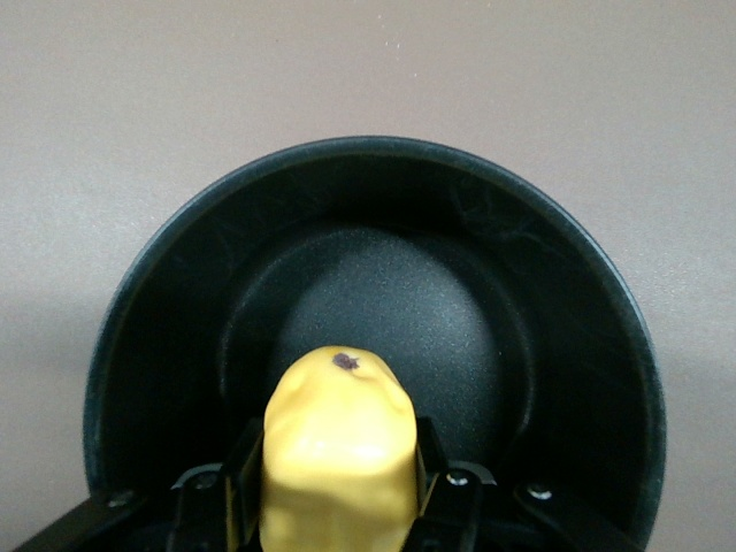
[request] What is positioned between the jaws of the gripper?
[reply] A yellow, rounded object
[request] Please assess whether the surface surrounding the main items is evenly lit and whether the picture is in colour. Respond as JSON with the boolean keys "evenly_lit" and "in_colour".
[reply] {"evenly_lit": false, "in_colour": true}
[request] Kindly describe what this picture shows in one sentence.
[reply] A black gripper holds a yellow, rounded object with a dark mark at its tip over a dark, round pan-like container on a plain greyish-beige surface.
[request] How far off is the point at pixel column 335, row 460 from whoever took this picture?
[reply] 11.3 cm, roughly.
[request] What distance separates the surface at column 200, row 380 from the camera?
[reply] The camera is 20.5 cm from the surface at column 200, row 380.
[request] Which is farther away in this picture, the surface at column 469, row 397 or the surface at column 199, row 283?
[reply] the surface at column 469, row 397
